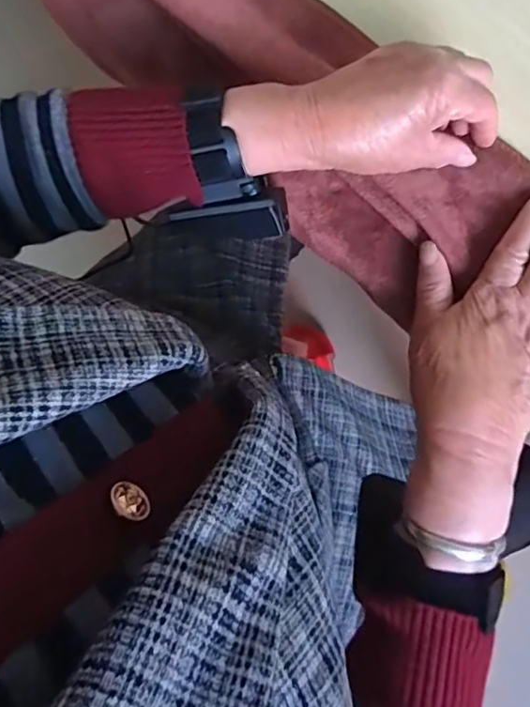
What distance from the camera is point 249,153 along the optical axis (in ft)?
0.970

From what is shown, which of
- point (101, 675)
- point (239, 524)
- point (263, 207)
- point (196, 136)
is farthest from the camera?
point (263, 207)

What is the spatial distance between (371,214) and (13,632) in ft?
0.904

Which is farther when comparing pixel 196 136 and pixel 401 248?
pixel 401 248

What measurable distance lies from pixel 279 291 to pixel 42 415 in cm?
40.1

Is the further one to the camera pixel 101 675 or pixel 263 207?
pixel 263 207

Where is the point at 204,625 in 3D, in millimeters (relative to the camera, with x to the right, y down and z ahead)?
(-16, 77, 189)

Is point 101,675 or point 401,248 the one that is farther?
point 401,248

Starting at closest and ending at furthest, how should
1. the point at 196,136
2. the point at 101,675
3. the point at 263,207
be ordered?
the point at 101,675, the point at 196,136, the point at 263,207

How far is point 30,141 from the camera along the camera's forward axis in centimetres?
29.1

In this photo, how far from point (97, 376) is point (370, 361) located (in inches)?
37.10

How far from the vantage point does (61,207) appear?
31.7 centimetres

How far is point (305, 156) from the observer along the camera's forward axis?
29.7cm

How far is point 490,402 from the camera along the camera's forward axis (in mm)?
298

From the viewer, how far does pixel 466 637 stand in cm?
29.0

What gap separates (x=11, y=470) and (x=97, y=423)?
0.033 meters

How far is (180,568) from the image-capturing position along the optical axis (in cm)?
19.4

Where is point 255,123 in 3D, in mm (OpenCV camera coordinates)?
(-3, -127, 287)

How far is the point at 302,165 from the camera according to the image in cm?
30.4

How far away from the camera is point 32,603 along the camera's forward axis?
0.653ft

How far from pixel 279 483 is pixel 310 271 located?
907 mm

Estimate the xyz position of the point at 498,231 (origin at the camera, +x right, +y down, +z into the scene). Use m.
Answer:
(0.148, -0.081, 0.328)

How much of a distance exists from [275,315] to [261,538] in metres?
0.359
